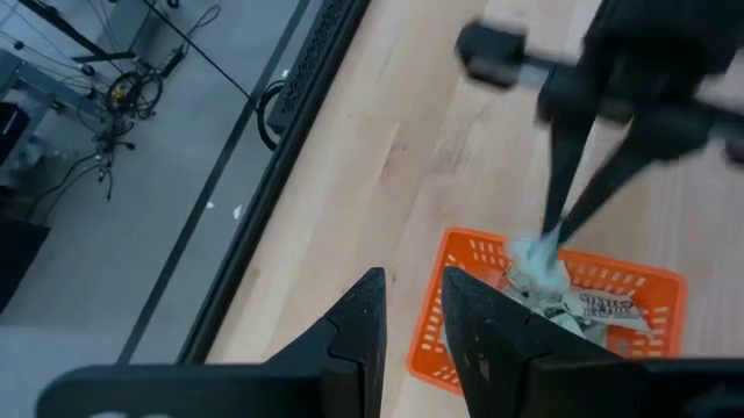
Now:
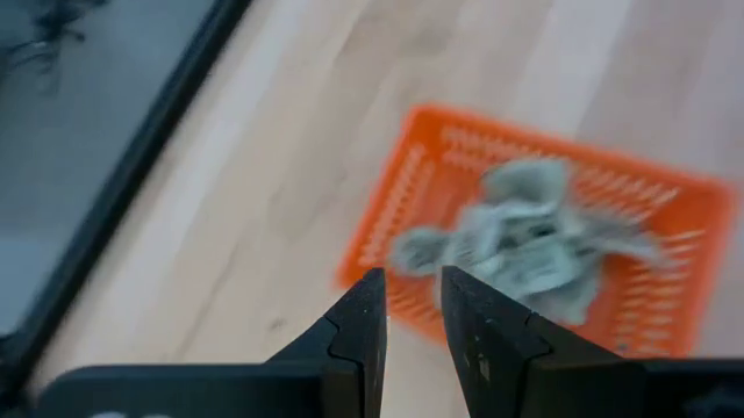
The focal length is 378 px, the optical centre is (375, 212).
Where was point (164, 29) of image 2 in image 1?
[201, 132]
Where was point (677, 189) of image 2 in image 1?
[644, 277]
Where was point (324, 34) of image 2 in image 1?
[365, 163]
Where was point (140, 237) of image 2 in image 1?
[235, 338]
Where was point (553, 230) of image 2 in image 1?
[564, 310]
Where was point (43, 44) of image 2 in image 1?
[99, 157]
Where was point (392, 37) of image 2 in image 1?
[418, 163]
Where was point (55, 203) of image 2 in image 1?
[111, 298]
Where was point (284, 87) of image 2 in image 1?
[338, 208]
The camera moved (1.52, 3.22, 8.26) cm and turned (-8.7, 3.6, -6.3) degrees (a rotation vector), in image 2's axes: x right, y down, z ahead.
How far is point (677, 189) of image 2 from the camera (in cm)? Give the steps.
Match in image 1: (644, 277)
Lens distortion: small
With the camera's turn undone = (644, 277) rotated by (8.7, -3.6, 6.3) degrees = (600, 244)
Disparity in x = 600 − 677 = -77 px
Pixels from centre = 600 − 375 = 225 px
Depth = (focal length × move right − pixels from centre × move ahead) ÷ disparity = (378 × 1.52 − 225 × 8.26) ÷ (-77) = (574.56 − 1858.5) ÷ (-77) = -1283.94 ÷ (-77) = 16.7 cm
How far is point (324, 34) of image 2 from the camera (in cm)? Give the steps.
Match in image 1: (365, 163)
Lens distortion: small
With the camera's turn undone = (365, 163) rotated by (8.7, -3.6, 6.3) degrees = (349, 101)
Disparity in y = 101 − 34 = 67 px
Pixels from centre = 101 − 212 = -111 px
Depth = (focal length × move down − pixels from centre × move ahead) ÷ disparity = (378 × 3.22 − (-111) × 8.26) ÷ 67 = (1217.16 − (-916.86)) ÷ 67 = 2134.02 ÷ 67 = 31.9 cm
